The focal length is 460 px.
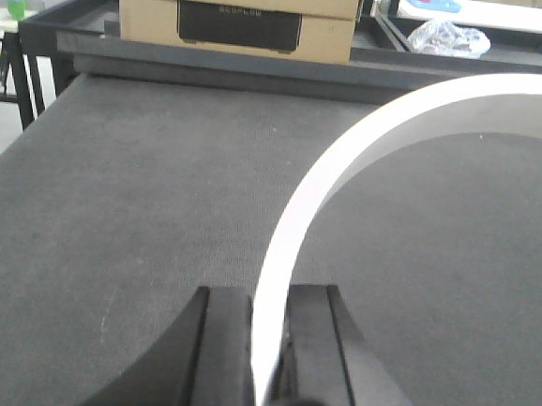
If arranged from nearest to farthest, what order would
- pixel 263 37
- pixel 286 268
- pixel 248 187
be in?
pixel 286 268
pixel 248 187
pixel 263 37

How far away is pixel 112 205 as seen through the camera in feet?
1.961

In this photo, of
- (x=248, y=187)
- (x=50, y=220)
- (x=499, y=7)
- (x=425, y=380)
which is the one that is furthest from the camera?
(x=499, y=7)

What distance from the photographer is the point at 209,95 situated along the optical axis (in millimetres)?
931

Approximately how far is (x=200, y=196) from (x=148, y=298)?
7.55 inches

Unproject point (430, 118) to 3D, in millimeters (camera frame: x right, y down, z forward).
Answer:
(51, -27, 151)

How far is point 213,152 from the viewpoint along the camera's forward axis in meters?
0.738

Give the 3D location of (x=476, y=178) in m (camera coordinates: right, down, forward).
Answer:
(0.329, -0.040, 0.759)

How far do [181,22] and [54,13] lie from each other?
0.722 metres

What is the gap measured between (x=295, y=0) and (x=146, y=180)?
0.484 metres

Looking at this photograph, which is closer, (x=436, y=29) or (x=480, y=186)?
(x=480, y=186)

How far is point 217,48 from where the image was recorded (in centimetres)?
93.4

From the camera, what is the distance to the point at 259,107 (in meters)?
0.906

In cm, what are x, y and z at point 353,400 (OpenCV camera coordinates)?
(1.3, 3.1, 7.5)

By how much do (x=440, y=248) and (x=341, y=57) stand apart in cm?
50.6

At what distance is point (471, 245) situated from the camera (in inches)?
24.07

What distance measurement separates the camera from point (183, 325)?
94 mm

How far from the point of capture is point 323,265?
544 millimetres

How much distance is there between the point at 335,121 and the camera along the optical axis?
2.916 feet

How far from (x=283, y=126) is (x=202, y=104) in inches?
6.69

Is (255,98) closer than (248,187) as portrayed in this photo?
No

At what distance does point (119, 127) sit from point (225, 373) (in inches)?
29.69

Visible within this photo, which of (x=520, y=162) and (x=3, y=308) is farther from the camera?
(x=520, y=162)
